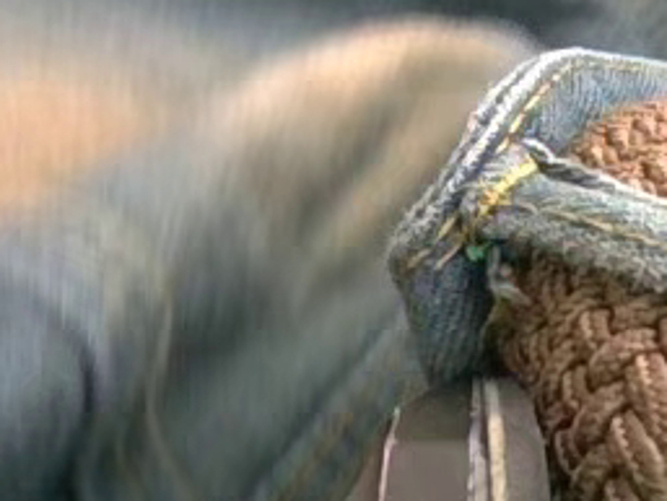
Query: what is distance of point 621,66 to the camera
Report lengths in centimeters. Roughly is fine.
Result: about 10 centimeters
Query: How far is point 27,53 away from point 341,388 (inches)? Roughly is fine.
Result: about 3 inches
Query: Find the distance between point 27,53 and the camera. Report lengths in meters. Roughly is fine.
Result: about 0.17 meters
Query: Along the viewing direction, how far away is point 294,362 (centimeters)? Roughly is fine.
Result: about 14 centimeters
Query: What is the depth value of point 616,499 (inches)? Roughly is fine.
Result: about 3 inches
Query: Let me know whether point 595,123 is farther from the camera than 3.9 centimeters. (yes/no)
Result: yes
